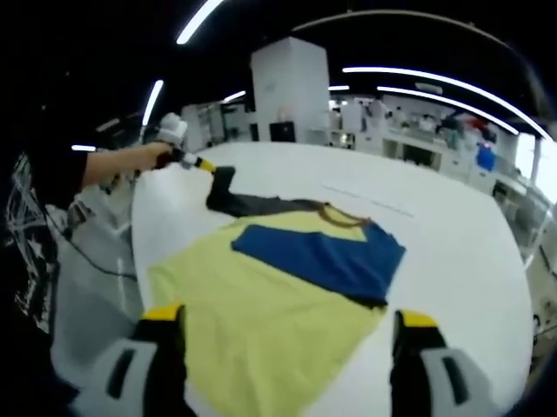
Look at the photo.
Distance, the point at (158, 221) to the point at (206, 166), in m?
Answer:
0.245 m
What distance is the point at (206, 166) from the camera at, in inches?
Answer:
16.5 in, roughly.
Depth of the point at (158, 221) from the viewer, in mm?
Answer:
Around 472 mm.
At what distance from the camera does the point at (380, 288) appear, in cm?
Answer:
I'd say 22.6 cm.
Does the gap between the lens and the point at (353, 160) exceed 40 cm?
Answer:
Yes.
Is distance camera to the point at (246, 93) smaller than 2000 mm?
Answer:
No.
